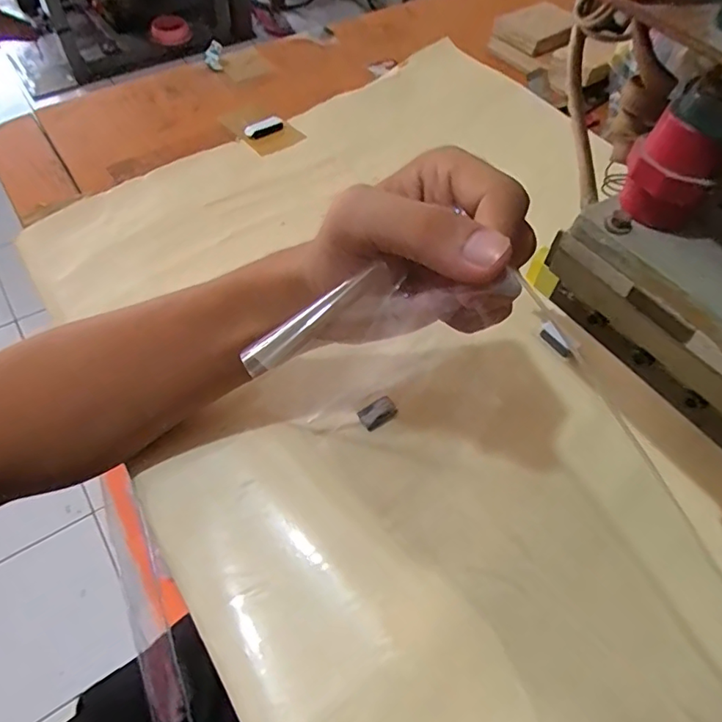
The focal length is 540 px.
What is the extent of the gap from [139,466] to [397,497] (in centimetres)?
14.8

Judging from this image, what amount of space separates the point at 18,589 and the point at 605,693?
1155mm

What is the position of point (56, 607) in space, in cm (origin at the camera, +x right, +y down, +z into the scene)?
(-58.2, 47.2, 102.8)

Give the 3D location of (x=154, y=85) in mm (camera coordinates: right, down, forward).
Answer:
(-215, -287, 559)

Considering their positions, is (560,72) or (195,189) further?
(560,72)

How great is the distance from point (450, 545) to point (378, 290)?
0.483 ft

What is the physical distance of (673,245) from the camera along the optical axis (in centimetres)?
23.6

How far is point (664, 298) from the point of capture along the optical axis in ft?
0.748

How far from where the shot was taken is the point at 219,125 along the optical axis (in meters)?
0.524

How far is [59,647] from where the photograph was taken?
3.266ft

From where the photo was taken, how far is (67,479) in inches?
11.97

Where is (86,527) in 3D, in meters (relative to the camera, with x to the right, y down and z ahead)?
(-0.579, 0.352, 1.135)

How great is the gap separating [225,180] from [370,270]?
0.955ft

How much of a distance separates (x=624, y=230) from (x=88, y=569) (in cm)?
117.0

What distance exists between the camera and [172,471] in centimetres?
30.6

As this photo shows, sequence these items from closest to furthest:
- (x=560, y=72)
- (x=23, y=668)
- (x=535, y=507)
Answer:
(x=535, y=507) < (x=560, y=72) < (x=23, y=668)

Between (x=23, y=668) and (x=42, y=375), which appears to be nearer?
(x=42, y=375)

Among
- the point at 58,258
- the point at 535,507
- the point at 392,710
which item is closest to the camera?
the point at 392,710

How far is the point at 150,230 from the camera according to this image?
0.419 metres

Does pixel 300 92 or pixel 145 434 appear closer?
pixel 145 434

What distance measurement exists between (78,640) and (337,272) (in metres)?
1.111

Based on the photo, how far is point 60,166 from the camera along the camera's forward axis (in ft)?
1.600

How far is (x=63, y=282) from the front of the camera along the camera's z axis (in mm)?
401
